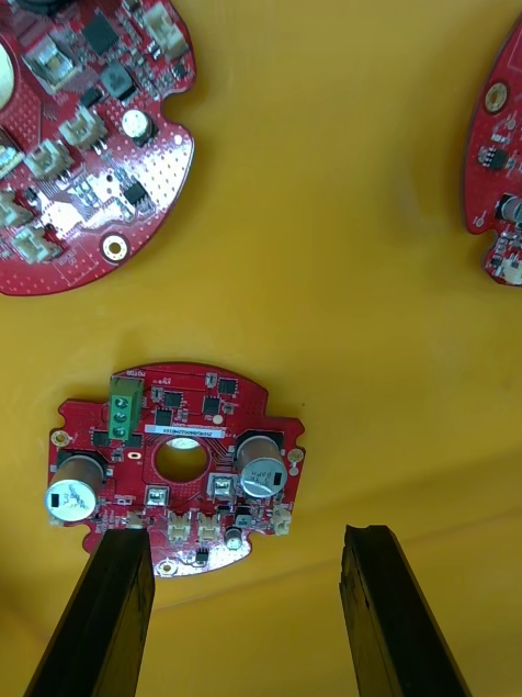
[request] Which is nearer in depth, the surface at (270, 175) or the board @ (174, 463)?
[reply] surface at (270, 175)
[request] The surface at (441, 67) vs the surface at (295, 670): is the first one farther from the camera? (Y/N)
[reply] N
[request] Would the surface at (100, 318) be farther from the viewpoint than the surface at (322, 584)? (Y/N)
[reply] N
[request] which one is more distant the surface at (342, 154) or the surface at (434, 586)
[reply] surface at (434, 586)
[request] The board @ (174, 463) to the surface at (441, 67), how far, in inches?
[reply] 5.9
